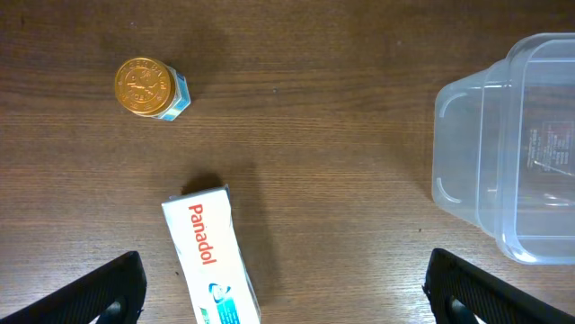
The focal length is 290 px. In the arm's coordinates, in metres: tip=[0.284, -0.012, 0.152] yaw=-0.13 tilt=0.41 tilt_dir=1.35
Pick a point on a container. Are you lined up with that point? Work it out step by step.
Container: pixel (504, 158)
Spot straight below the gripper: (280, 191)
Gap right in the image ≈ 0.128 m
Gap up in the image ≈ 0.034 m
Image right, in the arm's axes = (cos(yaw), sin(yaw)) = (cos(-0.13), sin(-0.13)) = (0.992, -0.130)
Image up, in the arm's axes = (-sin(yaw), cos(yaw)) = (0.130, 0.992)
Move = gap right * image right + gap up * image up = 0.128 * (0.992, -0.130) + 0.034 * (0.130, 0.992) = (0.131, 0.017) m
Goal = tip + move = (0.284, -0.012) + (0.131, 0.017) = (0.415, 0.005) m
Length of the move = sqrt(0.131^2 + 0.017^2) = 0.132 m
Lined up (within 0.02 m)? 0.132 >= 0.02, so no
